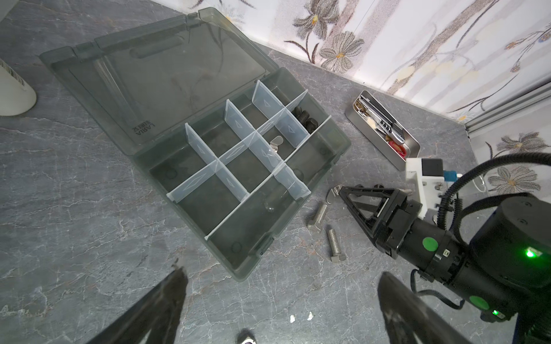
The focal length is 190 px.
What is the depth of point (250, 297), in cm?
27.1
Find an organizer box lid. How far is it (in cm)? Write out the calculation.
Pixel: (149, 74)
Endpoints: (84, 107), (229, 20)
Size in pixels = √((229 - 84)² + (107 - 20)²) = 169 px
Actual size ≈ 30.4 cm
Distance = focal length × actual size / size in pixels = 190 × 30.4 / 169 = 34.2 cm
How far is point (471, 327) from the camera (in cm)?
39.3
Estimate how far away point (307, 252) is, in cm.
32.2
